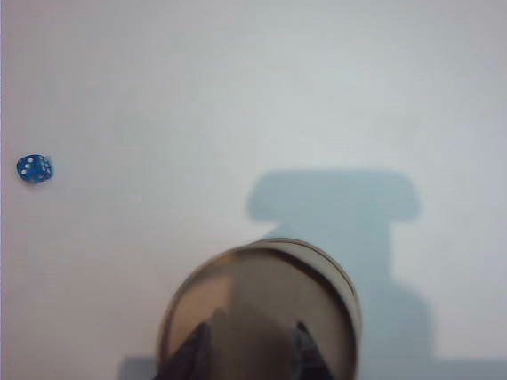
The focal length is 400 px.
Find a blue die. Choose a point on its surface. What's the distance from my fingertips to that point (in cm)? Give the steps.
Where the fingertips would meet: pixel (251, 322), depth ~ 9.6 cm
Blue die: pixel (34, 166), depth ~ 21.0 cm
Ahead = object depth - fingertip depth = 21.0 - 9.6 = 11.4 cm
Right of the fingertips ~ -12.3 cm
Down from the fingertips ~ -3.6 cm
Straight-line distance = sqrt(ahead**2 + right**2 + down**2) = sqrt(11.4**2 + (-12.3)**2 + (-3.6)**2) = 17.2 cm
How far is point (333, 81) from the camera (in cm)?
22.8
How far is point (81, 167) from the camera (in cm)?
22.1
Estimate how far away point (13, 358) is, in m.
0.20
